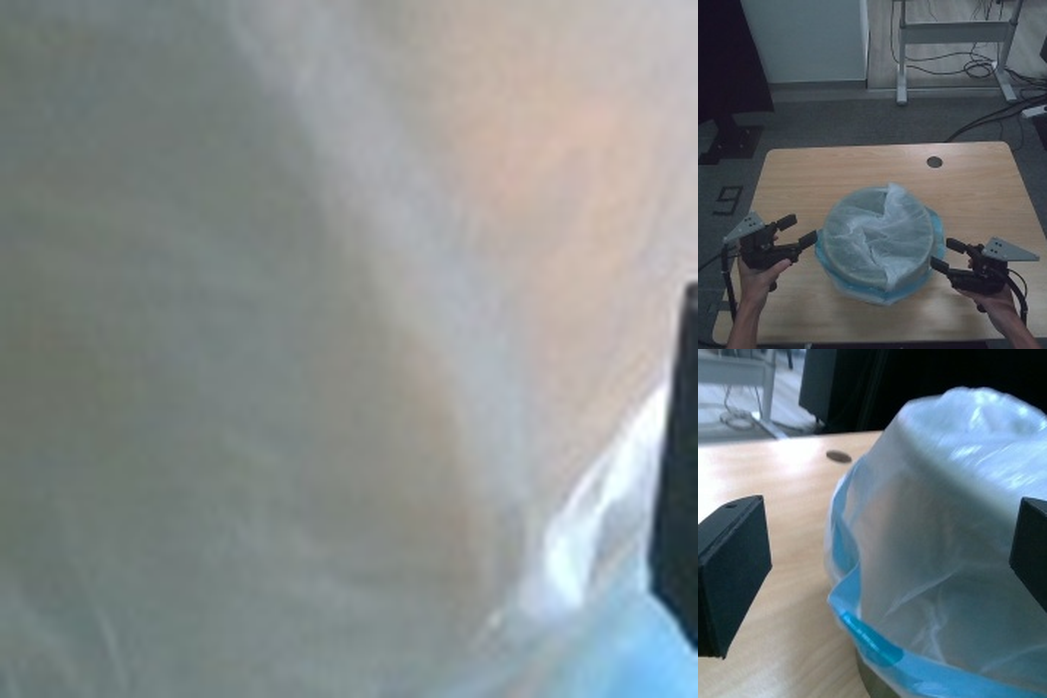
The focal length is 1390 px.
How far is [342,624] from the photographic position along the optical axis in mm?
160

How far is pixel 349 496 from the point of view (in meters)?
0.155

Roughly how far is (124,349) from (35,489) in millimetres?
17

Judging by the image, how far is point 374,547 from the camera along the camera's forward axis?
0.158 meters

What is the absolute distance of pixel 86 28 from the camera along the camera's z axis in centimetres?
12.6

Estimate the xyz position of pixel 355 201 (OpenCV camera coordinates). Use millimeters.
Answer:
(0, -15, 143)

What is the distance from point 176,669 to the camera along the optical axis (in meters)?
0.154

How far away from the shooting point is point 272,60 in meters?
0.134

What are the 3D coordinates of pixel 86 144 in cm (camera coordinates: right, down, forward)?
(-2.5, -2.0, 13.1)

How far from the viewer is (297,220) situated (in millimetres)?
141

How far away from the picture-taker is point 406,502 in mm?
158

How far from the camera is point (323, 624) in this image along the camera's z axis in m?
0.159

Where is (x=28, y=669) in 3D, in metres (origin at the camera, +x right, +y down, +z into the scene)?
(-0.035, 0.035, 0.149)

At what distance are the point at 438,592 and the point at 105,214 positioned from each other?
0.060 metres
